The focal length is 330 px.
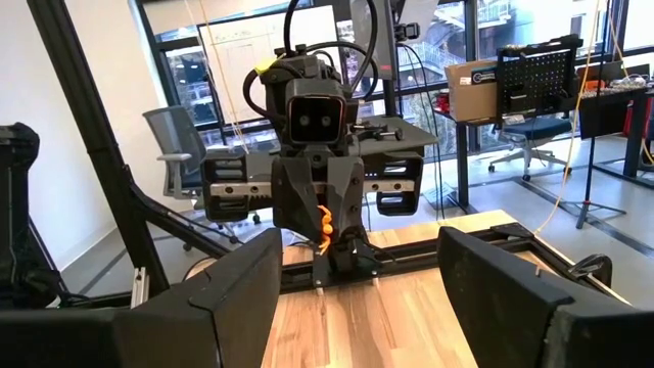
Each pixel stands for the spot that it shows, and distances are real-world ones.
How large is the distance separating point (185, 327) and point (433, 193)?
3.059 metres

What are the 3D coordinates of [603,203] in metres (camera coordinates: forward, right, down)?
(2.432, 2.001, 0.152)

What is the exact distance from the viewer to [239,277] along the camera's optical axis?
0.070 metres

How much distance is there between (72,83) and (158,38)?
323.1 centimetres

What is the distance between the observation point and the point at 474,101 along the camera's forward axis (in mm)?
2155

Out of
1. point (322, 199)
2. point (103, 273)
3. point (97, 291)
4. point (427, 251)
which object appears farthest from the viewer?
point (103, 273)

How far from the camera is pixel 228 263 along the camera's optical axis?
77 millimetres

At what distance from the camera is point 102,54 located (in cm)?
291.4

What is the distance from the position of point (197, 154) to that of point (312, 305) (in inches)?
100.36

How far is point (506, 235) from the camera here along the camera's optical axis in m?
0.676

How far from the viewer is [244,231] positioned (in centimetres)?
289.3

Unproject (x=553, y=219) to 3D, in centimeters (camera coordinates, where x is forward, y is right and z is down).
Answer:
(234.3, 156.7, 25.5)

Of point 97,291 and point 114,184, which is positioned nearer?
point 114,184

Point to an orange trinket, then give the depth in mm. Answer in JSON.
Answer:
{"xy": [325, 227], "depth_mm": 223}

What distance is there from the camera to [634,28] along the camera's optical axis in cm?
348.3

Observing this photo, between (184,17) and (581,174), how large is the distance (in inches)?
154.13

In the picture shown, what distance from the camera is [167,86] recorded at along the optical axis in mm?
3273

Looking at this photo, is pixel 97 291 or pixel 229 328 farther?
pixel 97 291
